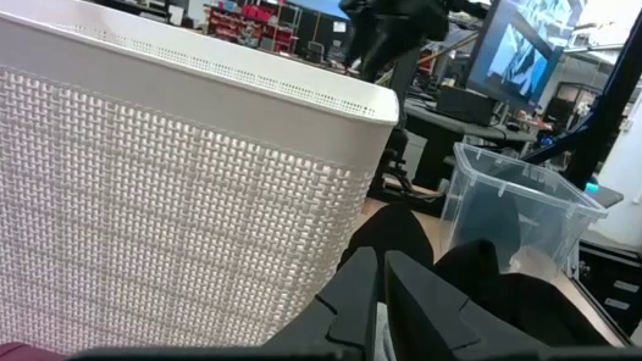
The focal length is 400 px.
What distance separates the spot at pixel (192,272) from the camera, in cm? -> 21.2
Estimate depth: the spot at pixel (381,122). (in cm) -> 16.9
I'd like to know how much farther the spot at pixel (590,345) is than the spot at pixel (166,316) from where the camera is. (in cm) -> 14.9
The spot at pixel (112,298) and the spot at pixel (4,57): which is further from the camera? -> spot at pixel (112,298)
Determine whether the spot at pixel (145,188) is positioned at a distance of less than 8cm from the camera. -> Nope
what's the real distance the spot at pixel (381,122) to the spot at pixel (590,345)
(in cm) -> 37.6
